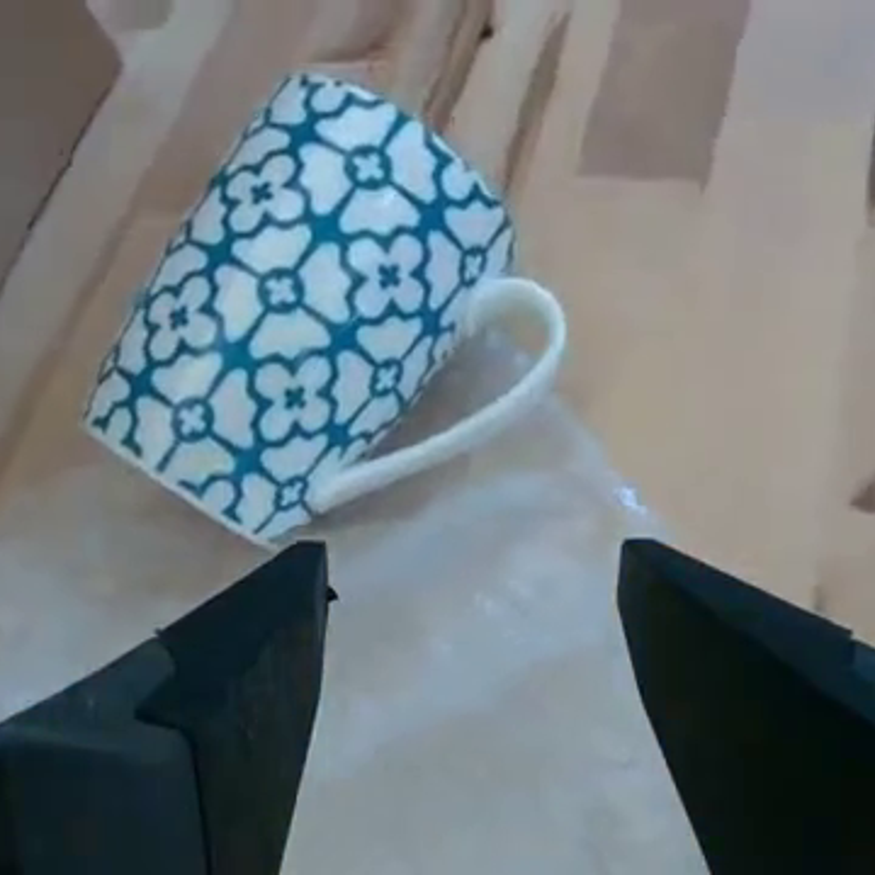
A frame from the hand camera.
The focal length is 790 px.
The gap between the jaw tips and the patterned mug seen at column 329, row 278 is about 0.095 m.
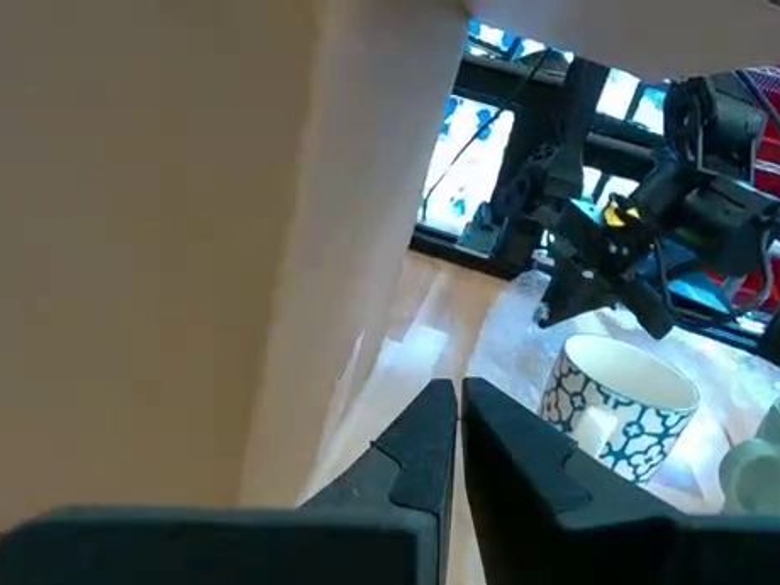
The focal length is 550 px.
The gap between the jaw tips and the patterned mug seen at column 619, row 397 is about 0.219 m.
